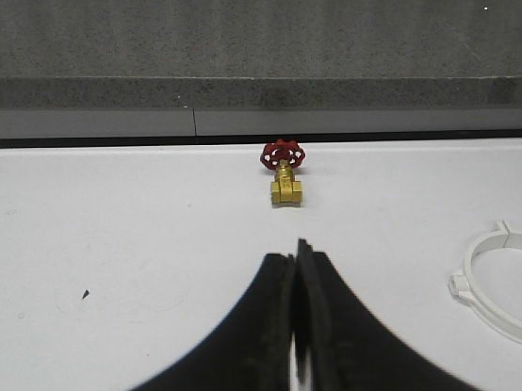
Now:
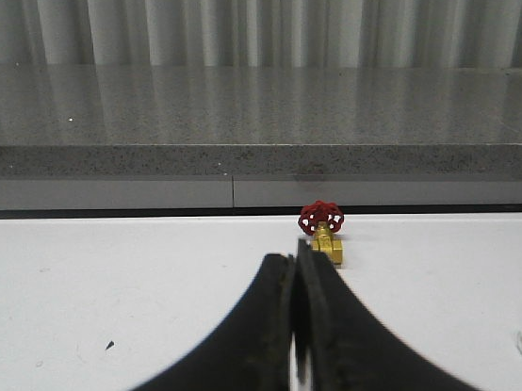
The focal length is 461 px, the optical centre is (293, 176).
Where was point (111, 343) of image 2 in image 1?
[86, 292]
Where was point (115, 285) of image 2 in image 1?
[84, 228]
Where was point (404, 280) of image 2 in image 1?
[357, 218]
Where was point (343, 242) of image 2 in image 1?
[302, 179]
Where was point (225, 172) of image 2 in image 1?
[185, 105]
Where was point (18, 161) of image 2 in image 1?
out of view
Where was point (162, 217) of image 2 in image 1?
[124, 145]
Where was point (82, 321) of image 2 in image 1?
[56, 269]
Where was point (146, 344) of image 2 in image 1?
[120, 292]
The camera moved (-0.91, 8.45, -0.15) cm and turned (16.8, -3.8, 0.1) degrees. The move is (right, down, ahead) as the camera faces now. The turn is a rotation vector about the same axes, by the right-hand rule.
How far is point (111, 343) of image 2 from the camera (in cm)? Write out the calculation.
Same point in image 1: (86, 292)
Lens distortion: small
With the camera's turn undone = (86, 292) rotated by (-16.8, 3.8, -0.1) degrees = (99, 446)
Parallax in y = 446 - 343 = 103 px
Pixels from centre = 446 - 176 = 270 px
Depth = (focal length · move down - pixels from centre · move ahead) / parallax = (461 · 8.45 - 270 · (-0.15)) / 103 = (3895.45 - (-40.5)) / 103 = 3935.95 / 103 = 38.2 cm
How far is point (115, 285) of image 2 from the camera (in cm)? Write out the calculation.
Same point in image 1: (84, 228)
Lens distortion: small
With the camera's turn undone = (84, 228) rotated by (-16.8, 3.8, -0.1) degrees = (105, 371)
Parallax in y = 371 - 285 = 86 px
Pixels from centre = 371 - 176 = 195 px
Depth = (focal length · move down - pixels from centre · move ahead) / parallax = (461 · 8.45 - 195 · (-0.15)) / 86 = (3895.45 - (-29.25)) / 86 = 3924.7 / 86 = 45.6 cm
